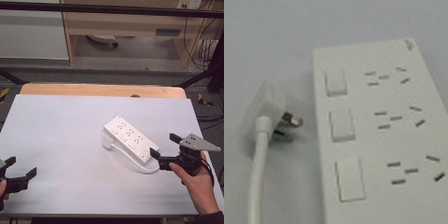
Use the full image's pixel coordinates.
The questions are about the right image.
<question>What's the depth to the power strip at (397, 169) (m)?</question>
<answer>0.246 m</answer>
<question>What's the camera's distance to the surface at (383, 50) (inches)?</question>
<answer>13.2 in</answer>
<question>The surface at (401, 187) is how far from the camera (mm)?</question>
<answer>237 mm</answer>
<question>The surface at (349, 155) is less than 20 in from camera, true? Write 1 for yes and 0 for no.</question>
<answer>1</answer>
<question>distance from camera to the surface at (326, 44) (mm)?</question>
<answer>393 mm</answer>
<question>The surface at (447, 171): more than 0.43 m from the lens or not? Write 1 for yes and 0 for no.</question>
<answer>0</answer>
